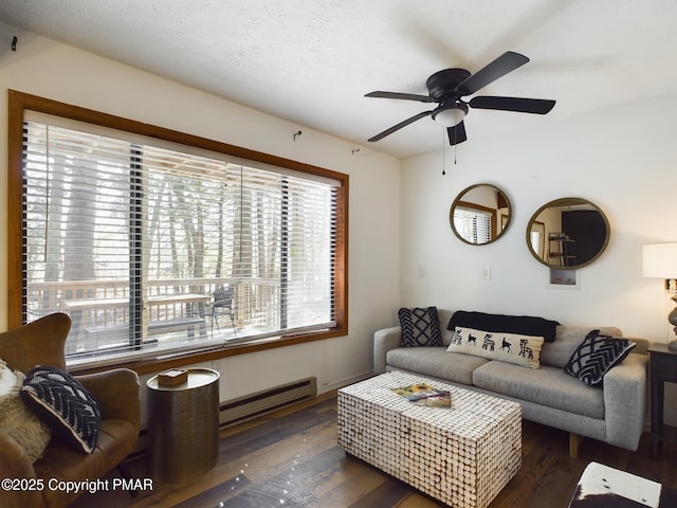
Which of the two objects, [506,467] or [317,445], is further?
[317,445]

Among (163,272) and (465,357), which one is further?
(465,357)

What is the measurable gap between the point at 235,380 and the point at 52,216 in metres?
1.68

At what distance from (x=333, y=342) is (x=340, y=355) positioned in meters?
0.17

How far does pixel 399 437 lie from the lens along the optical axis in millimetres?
2078

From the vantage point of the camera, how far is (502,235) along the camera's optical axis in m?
3.59

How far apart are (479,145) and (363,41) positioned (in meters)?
2.12

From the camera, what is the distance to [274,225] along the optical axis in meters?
3.27

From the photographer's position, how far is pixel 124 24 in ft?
6.45

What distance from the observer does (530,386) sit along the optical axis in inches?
102

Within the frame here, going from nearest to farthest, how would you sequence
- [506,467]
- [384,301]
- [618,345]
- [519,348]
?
[506,467] < [618,345] < [519,348] < [384,301]

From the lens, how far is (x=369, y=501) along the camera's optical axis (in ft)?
6.48

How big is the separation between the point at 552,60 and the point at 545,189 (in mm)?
1335

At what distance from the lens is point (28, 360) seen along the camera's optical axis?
184 centimetres

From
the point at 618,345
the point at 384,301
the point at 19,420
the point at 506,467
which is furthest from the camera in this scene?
the point at 384,301

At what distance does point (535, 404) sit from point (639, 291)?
4.09 feet

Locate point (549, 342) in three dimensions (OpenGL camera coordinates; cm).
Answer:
(173, -72, -300)

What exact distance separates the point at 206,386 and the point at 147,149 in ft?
5.39

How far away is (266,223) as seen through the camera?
10.5ft

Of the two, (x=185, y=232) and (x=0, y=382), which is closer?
(x=0, y=382)

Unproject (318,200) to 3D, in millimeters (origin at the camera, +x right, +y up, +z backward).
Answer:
(-196, 534, -3664)

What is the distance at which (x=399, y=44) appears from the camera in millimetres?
2137

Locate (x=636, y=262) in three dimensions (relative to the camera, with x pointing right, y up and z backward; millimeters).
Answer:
(2323, -70, -2857)
